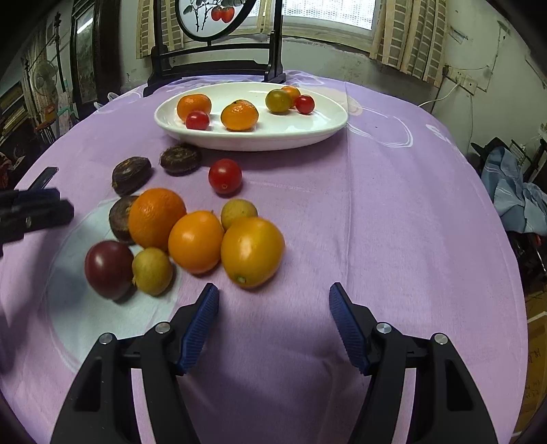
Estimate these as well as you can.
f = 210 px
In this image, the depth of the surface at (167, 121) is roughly 8.5 inches.
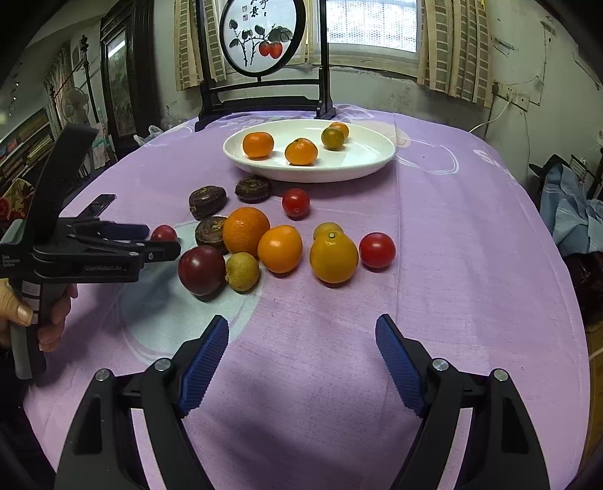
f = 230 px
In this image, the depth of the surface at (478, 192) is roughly 10.4 inches.
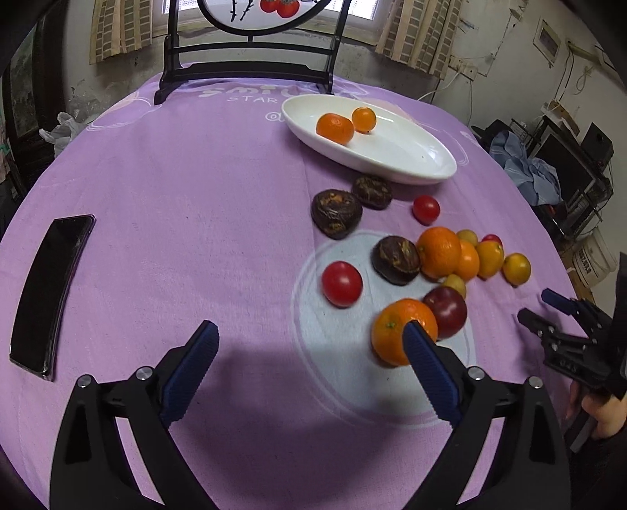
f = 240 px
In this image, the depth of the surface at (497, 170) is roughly 16.1 inches.
